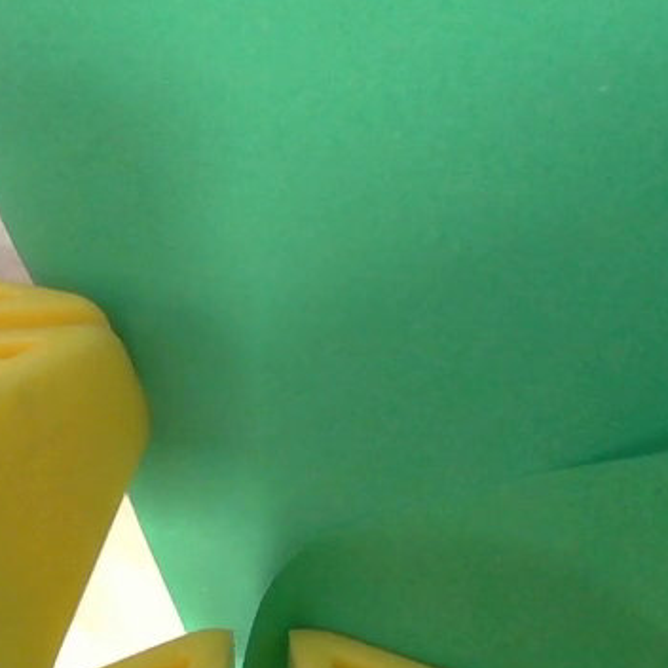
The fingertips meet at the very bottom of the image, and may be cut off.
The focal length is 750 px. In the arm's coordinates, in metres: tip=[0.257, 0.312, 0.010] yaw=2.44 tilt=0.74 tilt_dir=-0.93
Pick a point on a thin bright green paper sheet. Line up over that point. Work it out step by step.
Thin bright green paper sheet: pixel (443, 213)
Spot straight below the gripper: (265, 663)
Gap right in the picture ~ 0.020 m
Gap up in the picture ~ 0.056 m
Picture right, in the arm's axes = (cos(yaw), sin(yaw)) = (cos(2.44), sin(2.44)) = (-0.764, 0.645)
Picture up, in the arm's axes = (-sin(yaw), cos(yaw)) = (-0.645, -0.764)
Move = gap right * picture right + gap up * picture up = 0.020 * (-0.764, 0.645) + 0.056 * (-0.645, -0.764) = (-0.051, -0.030) m
Target = tip + move = (0.257, 0.312) + (-0.051, -0.030) = (0.206, 0.282) m
Length of the move = sqrt((-0.051)**2 + (-0.030)**2) = 0.059 m
Lined up before moving (within 0.02 m)? 0.059 >= 0.02, so no
